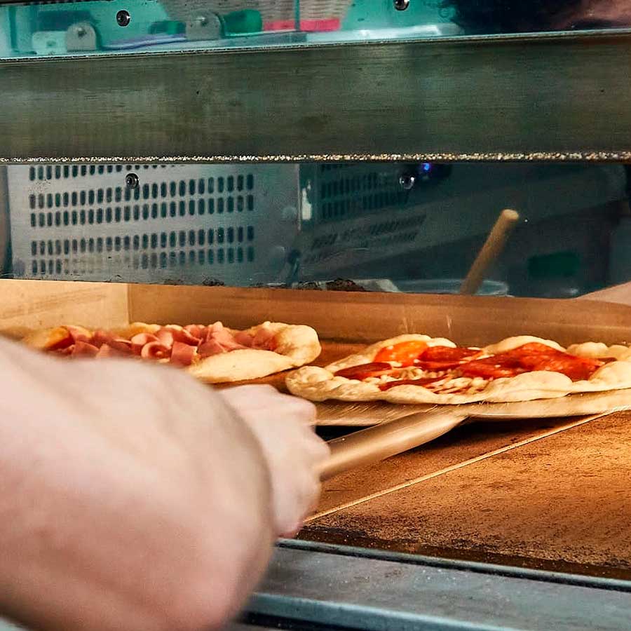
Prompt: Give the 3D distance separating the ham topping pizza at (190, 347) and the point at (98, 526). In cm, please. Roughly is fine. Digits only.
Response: 94

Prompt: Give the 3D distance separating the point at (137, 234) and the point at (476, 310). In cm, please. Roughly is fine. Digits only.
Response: 55

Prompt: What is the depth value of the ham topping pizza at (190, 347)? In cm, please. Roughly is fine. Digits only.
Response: 154

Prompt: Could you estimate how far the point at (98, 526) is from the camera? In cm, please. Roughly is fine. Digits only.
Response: 61

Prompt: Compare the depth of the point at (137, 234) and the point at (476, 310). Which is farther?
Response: point at (476, 310)

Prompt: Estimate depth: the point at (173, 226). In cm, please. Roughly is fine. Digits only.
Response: 110

